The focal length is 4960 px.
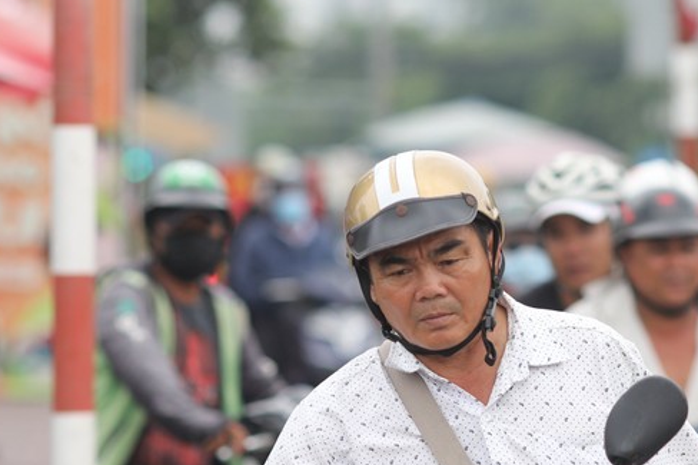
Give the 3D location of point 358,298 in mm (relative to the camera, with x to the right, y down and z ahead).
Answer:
(61, 433, 32669)

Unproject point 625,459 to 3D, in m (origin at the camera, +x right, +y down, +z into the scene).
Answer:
(0.38, 0.32, 6.87)

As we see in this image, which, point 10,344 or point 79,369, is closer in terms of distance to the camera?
point 79,369

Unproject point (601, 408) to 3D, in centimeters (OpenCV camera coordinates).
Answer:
(40, 28, 776)

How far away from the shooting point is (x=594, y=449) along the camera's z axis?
25.2 feet

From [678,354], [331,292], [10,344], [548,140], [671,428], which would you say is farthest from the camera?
[548,140]

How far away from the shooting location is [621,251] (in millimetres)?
12926

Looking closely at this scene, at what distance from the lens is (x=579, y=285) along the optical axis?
14.9m

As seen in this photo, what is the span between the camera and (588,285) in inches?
581

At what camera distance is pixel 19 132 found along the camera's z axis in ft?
124

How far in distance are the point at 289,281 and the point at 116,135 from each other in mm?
4012

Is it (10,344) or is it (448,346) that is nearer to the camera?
(448,346)

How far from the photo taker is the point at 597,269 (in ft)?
48.8

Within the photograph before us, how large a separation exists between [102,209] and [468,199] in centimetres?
2636

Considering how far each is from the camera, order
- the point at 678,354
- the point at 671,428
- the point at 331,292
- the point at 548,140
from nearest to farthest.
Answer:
the point at 671,428 < the point at 678,354 < the point at 331,292 < the point at 548,140

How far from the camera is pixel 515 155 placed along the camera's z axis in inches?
2798

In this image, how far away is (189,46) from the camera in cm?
6631

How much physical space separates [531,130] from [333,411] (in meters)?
70.3

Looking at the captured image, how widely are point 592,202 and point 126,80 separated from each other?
70.0 feet

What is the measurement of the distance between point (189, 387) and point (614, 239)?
205 centimetres

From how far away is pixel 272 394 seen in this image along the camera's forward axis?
15584 millimetres

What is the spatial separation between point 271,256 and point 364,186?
25920 mm
